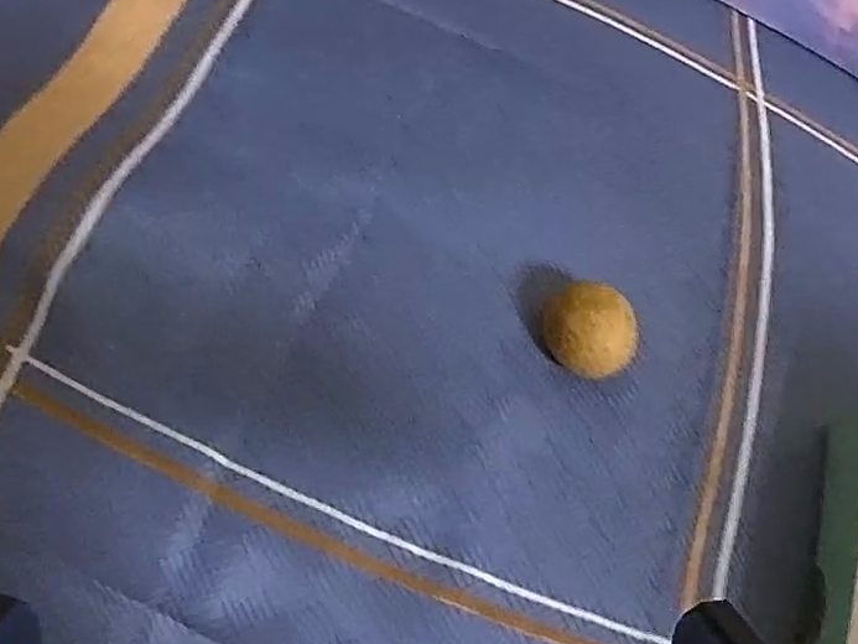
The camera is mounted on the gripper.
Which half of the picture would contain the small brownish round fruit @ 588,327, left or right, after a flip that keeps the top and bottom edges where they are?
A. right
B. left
B

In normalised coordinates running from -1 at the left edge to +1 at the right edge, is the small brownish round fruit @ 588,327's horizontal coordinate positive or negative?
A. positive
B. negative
A

